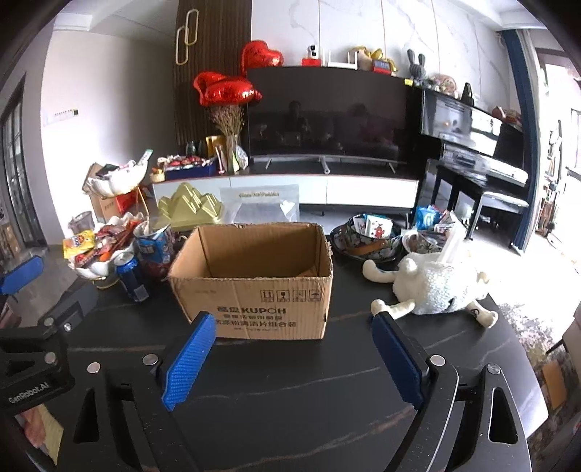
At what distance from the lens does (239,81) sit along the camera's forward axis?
109.3 centimetres

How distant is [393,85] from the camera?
119.7 cm

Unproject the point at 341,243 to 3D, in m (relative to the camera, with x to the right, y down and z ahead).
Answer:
(0.129, -0.018, 0.604)

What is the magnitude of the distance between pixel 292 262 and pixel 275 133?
137.3 cm

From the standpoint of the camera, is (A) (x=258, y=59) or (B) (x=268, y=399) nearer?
(B) (x=268, y=399)

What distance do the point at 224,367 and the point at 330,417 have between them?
0.186m

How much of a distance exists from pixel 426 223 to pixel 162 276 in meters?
0.702

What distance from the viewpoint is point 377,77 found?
3.858 ft

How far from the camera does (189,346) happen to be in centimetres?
8.4

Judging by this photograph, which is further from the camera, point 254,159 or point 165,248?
point 254,159

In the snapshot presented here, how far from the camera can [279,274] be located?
18.25 inches

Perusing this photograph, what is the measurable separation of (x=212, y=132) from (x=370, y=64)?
134.6cm

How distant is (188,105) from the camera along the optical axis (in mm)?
1402

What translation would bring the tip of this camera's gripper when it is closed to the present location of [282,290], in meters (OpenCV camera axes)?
(-0.016, 0.016, 0.161)

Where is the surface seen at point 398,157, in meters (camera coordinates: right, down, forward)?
(0.837, -0.744, 1.551)

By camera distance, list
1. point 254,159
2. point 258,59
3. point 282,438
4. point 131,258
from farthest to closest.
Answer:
point 254,159, point 258,59, point 131,258, point 282,438

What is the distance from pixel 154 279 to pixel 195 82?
1.564 m

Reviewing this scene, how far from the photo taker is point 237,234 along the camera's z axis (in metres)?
0.410

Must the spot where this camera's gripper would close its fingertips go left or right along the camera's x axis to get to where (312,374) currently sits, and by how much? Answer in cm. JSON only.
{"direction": "right", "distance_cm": 2.8}

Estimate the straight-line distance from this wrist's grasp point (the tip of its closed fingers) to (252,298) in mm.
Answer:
183

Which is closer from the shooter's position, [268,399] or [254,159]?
[268,399]

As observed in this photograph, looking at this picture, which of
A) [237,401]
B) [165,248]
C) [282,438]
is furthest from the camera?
[165,248]

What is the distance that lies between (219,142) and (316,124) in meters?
0.737

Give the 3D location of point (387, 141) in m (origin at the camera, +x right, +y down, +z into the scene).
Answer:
(0.724, -0.846, 1.483)

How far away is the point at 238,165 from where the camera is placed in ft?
4.907

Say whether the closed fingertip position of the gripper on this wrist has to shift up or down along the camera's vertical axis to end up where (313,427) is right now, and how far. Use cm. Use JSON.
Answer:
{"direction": "down", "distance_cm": 21.0}

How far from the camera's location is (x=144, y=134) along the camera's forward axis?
7.610ft
